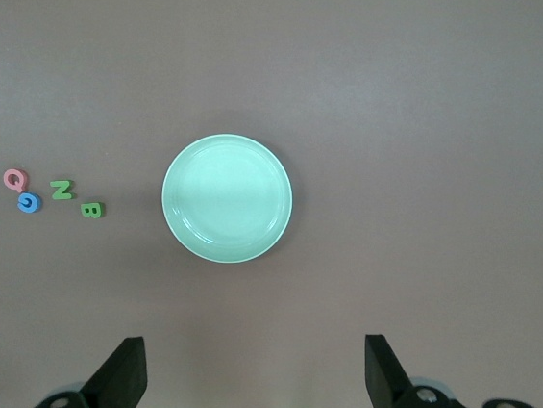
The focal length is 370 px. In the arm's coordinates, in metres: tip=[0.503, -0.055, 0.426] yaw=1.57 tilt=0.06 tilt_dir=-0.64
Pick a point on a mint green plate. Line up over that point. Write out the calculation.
Mint green plate: pixel (227, 194)
Going straight down, the gripper lands at: (280, 200)
Offset right in the image ≈ -0.083 m
Offset up in the image ≈ 0.008 m
Image right, in the arm's axes = (cos(yaw), sin(yaw)) = (cos(1.57), sin(1.57)) = (0.001, 1.000)
Image up, in the arm's axes = (-sin(yaw), cos(yaw)) = (-1.000, 0.001)
Move = offset right × image right + offset up × image up = -0.083 × (0.001, 1.000) + 0.008 × (-1.000, 0.001) = (-0.008, -0.083) m
Target = tip + move = (0.503, -0.055) + (-0.008, -0.083) = (0.495, -0.138) m
Length of the move = √((-0.008)² + (-0.083)²) = 0.083 m
Lined up before moving (within 0.02 m)? 0.083 ≥ 0.02, so no
